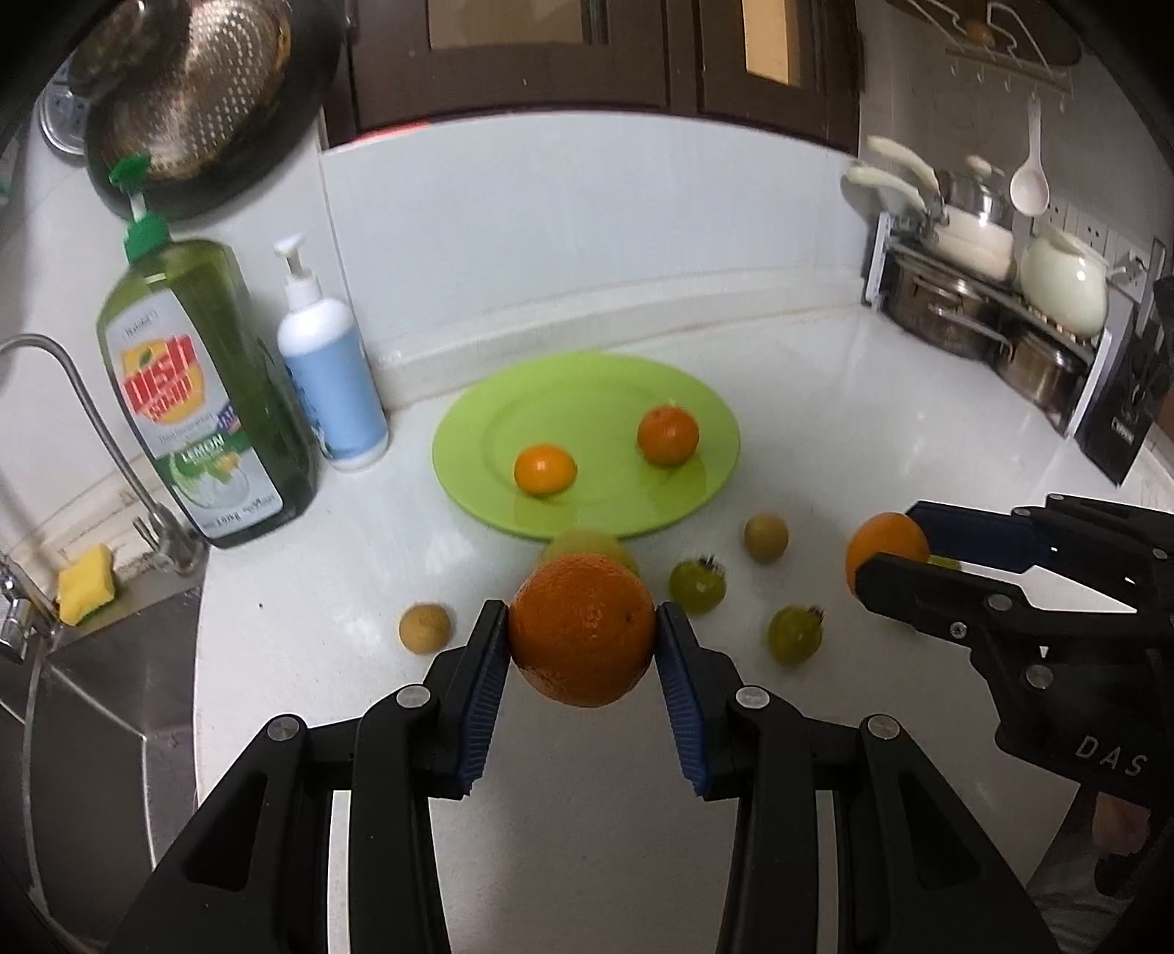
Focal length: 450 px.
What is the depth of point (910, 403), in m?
0.375
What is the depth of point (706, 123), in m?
0.336
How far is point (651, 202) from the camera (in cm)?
38.2
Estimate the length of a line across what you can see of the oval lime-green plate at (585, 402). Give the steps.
Physical size ≈ 21.8 cm
Edge pixels: (433, 449), (738, 440)
Size in the image = √((738 − 433)² + (449 − 440)²) = 305 px
